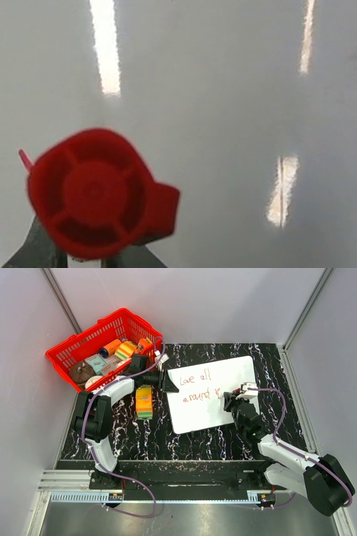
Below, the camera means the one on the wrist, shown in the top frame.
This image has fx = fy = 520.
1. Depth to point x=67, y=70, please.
224 mm
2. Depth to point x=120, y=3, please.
223 mm
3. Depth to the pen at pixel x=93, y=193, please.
62 mm
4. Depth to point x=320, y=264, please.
216 mm
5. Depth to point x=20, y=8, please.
230 mm
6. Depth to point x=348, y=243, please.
216 mm
